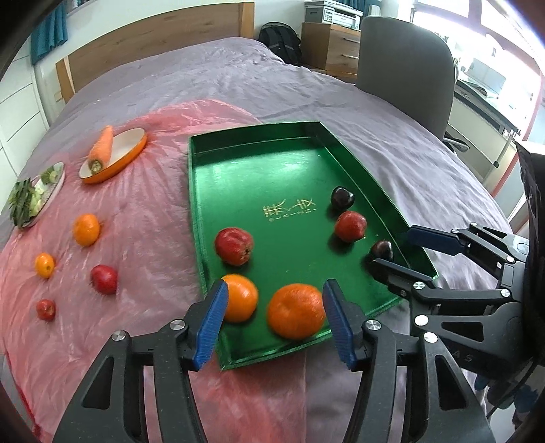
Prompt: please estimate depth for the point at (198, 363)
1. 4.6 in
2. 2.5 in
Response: 2

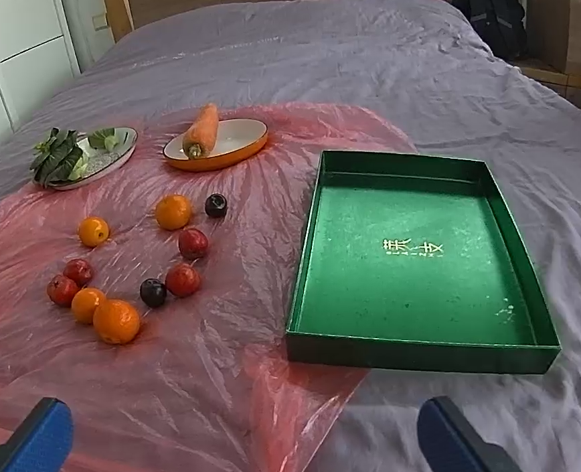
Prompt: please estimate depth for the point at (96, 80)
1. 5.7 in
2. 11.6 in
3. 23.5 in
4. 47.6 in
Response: 4

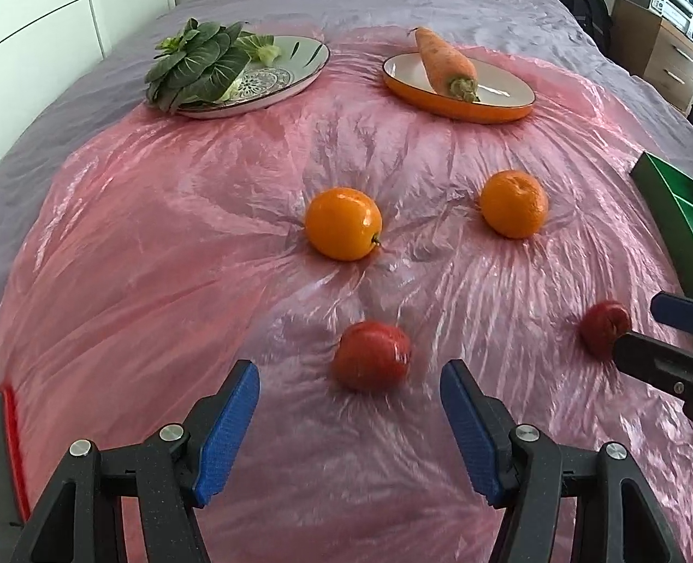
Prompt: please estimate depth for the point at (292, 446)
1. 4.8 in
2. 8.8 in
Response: 1

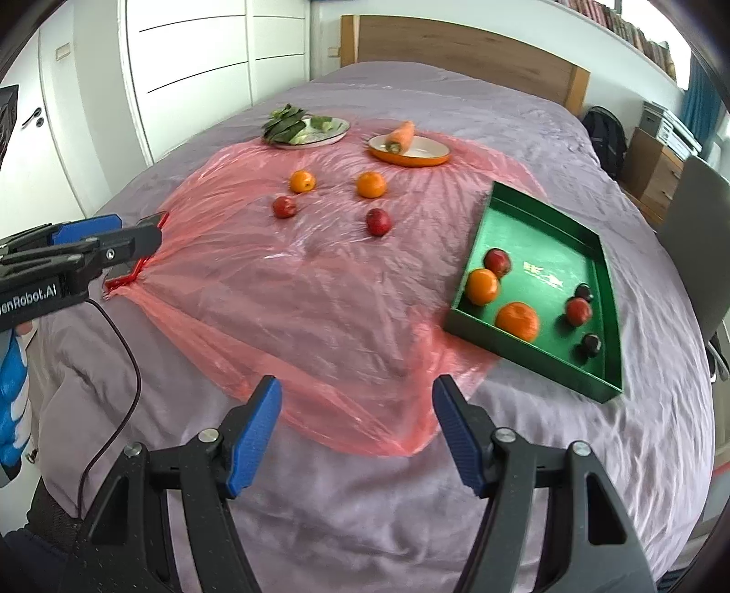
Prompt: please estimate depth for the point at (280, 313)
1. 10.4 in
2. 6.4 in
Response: 1

